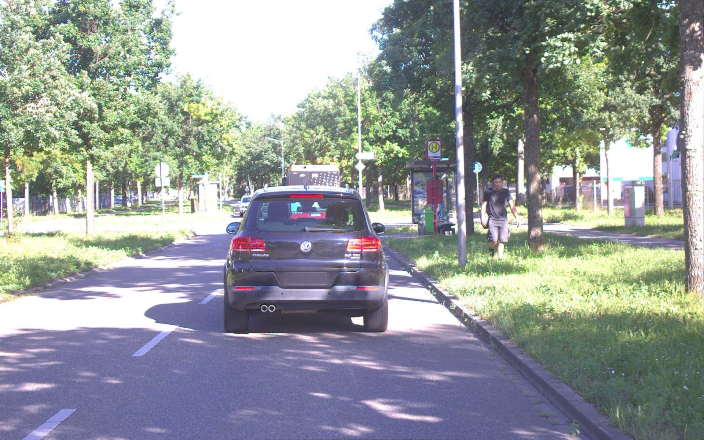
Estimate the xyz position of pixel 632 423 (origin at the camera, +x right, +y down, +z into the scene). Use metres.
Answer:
(1.75, 1.27, 7.75)

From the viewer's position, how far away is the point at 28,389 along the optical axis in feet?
33.7

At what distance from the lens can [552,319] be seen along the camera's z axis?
13.4 meters

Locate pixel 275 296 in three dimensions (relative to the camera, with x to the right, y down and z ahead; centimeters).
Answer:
(-76, 83, 1295)

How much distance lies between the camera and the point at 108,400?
943 cm

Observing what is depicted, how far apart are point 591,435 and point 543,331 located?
4.20 metres

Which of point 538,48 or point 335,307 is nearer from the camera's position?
point 335,307

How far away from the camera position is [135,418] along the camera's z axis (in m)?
8.75

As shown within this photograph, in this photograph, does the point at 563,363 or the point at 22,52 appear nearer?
the point at 563,363

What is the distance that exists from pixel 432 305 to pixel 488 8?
9.74 meters

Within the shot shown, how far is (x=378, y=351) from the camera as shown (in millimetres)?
12581

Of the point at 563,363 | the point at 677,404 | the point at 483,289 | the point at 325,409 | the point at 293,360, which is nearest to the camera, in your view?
the point at 677,404

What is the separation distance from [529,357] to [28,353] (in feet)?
17.0

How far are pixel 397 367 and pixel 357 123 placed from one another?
6497cm

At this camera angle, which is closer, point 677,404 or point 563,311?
point 677,404

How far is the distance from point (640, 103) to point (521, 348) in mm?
33455

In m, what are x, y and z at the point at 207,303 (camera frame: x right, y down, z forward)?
(-2.06, 1.27, 18.23)

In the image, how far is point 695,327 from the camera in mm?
12055

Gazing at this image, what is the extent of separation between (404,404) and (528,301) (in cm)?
540

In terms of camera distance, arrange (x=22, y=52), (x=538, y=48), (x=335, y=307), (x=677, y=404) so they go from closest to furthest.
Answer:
(x=677, y=404) < (x=335, y=307) < (x=538, y=48) < (x=22, y=52)

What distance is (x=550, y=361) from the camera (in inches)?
411

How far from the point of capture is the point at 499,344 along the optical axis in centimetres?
1313

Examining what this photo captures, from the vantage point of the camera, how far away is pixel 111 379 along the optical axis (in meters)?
10.6
